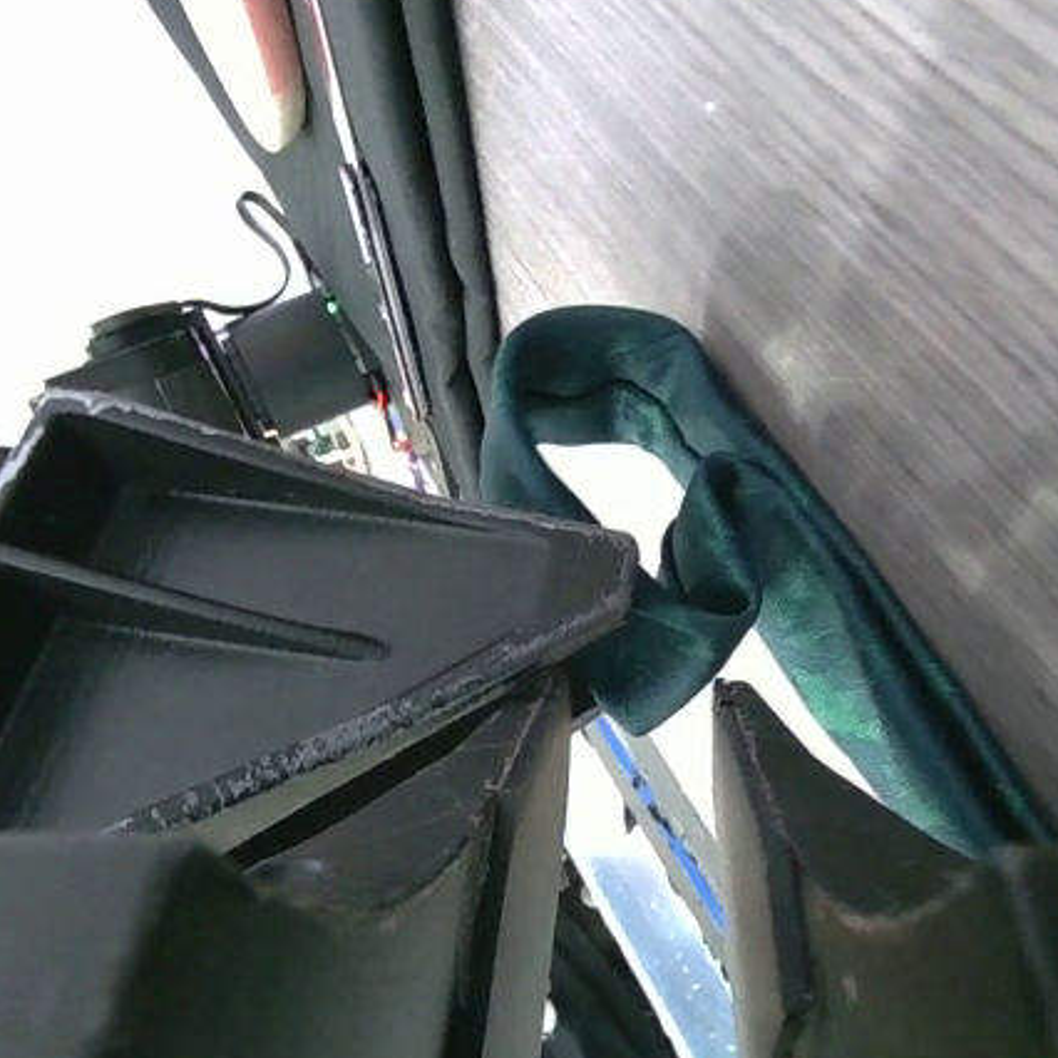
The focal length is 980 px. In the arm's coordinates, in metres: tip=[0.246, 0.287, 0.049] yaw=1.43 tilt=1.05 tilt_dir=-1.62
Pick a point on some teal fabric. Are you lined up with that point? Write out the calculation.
Teal fabric: at (758, 555)
Going straight down, the gripper lands at: (781, 622)
Gap right in the image ≈ -0.008 m
Gap up in the image ≈ 0.009 m
Image right, in the arm's axes = (cos(yaw), sin(yaw)) = (cos(1.43), sin(1.43)) = (0.140, 0.990)
Image up, in the arm's axes = (-sin(yaw), cos(yaw)) = (-0.990, 0.140)
Move = gap right * image right + gap up * image up = -0.008 * (0.140, 0.990) + 0.009 * (-0.990, 0.140) = (-0.010, -0.007) m
New position = tip + move = (0.246, 0.287) + (-0.010, -0.007) = (0.236, 0.280) m
Length of the move = sqrt((-0.010)^2 + (-0.007)^2) = 0.012 m
Lined up (within 0.02 m)? 0.012 < 0.02, so yes
